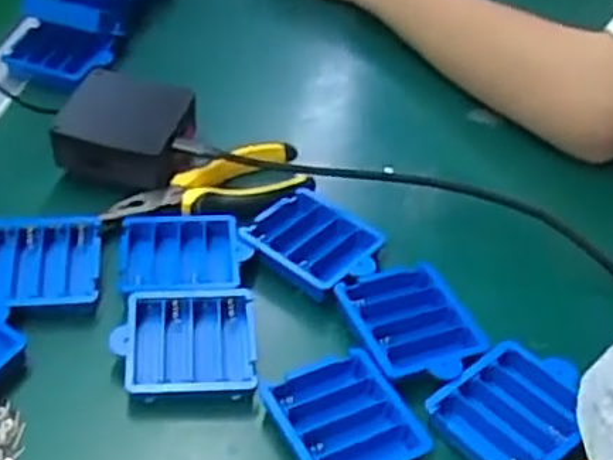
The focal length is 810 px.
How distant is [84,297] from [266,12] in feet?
1.24

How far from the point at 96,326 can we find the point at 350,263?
6.06 inches

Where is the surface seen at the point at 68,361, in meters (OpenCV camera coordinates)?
(-0.135, 0.075, 0.443)

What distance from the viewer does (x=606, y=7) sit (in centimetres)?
75.8

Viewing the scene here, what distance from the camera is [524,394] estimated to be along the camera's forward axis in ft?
1.42

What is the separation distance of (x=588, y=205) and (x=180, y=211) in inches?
10.96

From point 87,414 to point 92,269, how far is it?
8.8 cm

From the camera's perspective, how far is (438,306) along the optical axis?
0.48 metres

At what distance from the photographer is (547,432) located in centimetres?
41.5

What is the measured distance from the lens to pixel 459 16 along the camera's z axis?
0.65 m

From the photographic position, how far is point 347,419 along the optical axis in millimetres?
411

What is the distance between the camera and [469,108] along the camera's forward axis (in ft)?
2.02

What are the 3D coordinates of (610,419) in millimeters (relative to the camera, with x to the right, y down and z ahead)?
(124, 79, 340)

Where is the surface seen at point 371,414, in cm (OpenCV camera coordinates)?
(3.3, 9.6, 41.6)

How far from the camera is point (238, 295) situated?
0.46m

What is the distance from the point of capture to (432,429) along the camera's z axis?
418 millimetres
